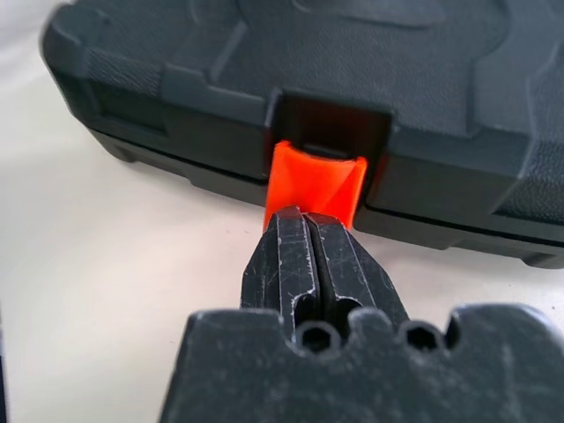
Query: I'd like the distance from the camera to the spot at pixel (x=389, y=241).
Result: 14.3 centimeters
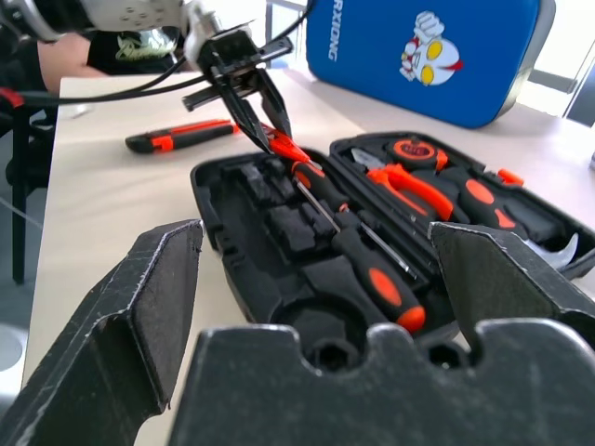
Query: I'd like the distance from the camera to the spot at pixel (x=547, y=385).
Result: 4.4 centimeters
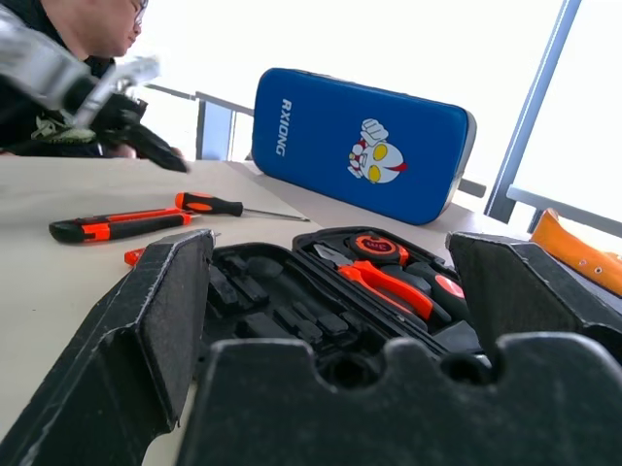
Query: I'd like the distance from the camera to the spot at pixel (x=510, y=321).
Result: 7.4 centimeters
